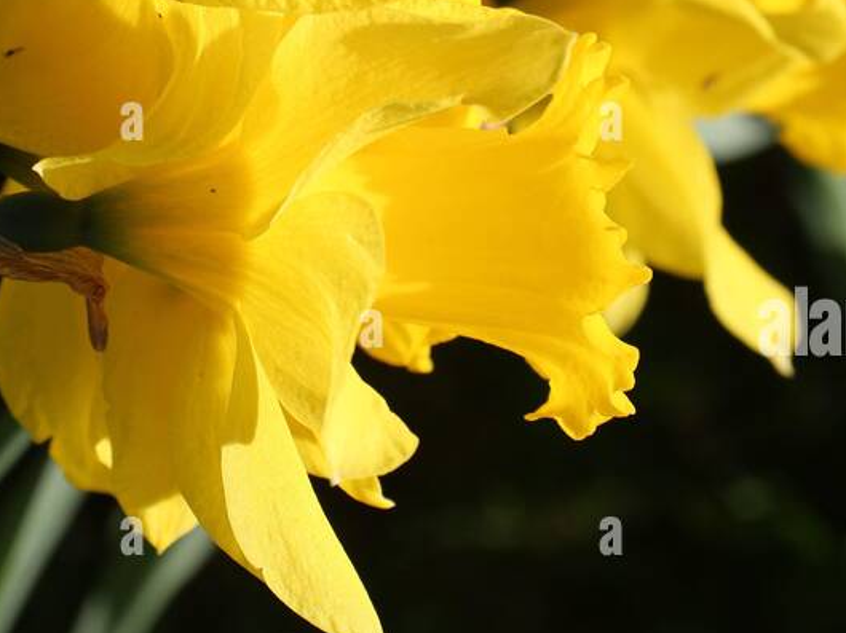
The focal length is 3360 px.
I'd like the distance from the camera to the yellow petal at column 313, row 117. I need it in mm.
360 mm
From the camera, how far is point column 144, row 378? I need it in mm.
380 mm
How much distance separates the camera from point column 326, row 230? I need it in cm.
36.2 cm
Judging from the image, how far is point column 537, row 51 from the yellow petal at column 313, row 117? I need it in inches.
1.0 in
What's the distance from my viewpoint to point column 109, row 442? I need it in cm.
38.8 cm
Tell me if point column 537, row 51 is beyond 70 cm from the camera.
no
